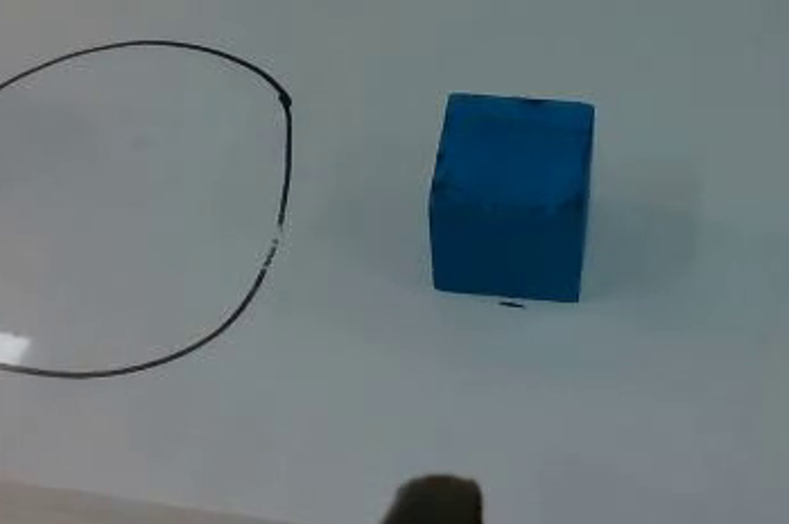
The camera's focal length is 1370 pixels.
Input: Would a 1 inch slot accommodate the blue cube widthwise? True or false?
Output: false
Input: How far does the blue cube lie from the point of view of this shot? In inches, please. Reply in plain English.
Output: Along the camera's viewing axis, the blue cube is 17.0 inches out.
